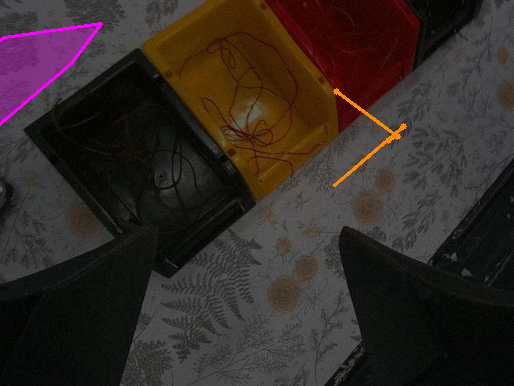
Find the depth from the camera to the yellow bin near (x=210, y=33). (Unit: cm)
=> 31.7
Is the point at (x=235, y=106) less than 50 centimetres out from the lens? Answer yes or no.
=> Yes.
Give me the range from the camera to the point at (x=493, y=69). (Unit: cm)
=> 42.3
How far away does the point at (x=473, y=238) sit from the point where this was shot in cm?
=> 41.4
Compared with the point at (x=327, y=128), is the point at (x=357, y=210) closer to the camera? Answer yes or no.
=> No.
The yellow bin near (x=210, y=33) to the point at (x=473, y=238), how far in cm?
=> 41.5
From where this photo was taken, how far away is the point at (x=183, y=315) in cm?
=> 35.0
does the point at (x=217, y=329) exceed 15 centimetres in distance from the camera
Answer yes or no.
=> Yes.
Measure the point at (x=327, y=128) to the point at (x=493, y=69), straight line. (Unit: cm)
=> 28.3
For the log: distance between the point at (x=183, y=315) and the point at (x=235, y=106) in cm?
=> 24.2
